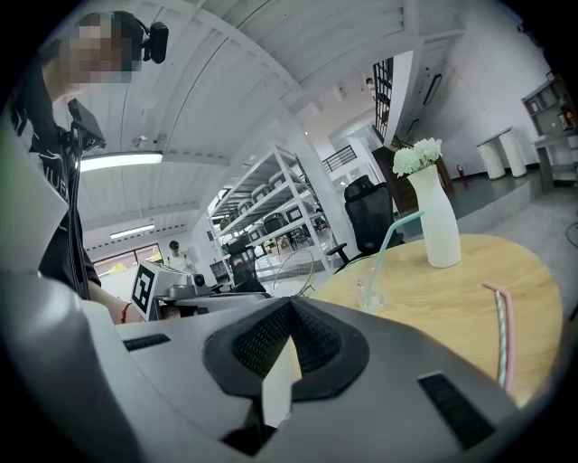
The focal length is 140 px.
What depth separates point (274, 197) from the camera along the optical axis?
1.612 m

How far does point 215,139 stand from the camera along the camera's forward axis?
6.210 feet

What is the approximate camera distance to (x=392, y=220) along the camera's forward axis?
955 mm

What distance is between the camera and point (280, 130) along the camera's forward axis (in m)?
2.099

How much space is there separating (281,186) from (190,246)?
183.96 inches

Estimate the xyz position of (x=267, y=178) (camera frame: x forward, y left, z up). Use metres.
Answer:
(1.973, 0.344, 0.798)

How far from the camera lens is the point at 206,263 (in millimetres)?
4591

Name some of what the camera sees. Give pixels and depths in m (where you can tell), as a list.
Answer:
- loose straws (504, 339)
- cup (370, 295): 0.253 m

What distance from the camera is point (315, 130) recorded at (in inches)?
228.13

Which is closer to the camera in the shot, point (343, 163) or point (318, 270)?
point (318, 270)

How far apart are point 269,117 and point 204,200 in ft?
9.154

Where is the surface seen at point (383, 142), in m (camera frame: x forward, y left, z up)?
(4.722, -4.145, 3.955)

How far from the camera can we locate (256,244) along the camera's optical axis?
1932 millimetres

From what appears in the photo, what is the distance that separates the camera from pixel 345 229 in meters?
1.628

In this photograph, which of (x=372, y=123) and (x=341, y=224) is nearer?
(x=341, y=224)

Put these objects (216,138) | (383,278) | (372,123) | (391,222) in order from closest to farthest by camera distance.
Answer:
(383,278), (391,222), (216,138), (372,123)

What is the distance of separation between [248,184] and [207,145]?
1.157 meters

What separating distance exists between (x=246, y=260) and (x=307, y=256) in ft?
2.521
